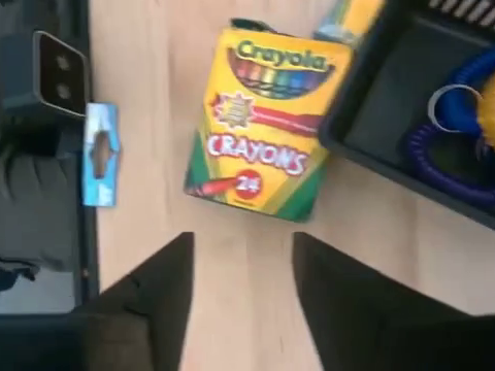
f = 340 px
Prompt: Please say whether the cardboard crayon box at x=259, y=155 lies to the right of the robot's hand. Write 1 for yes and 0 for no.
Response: 1

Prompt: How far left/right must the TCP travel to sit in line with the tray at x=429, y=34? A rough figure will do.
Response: I'd say 11 cm to the right.

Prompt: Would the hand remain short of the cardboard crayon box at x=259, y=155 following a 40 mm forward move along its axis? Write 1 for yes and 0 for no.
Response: 1

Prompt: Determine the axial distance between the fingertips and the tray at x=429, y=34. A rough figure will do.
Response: Approximately 11 cm.

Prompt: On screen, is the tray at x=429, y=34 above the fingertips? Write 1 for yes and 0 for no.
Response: 1.

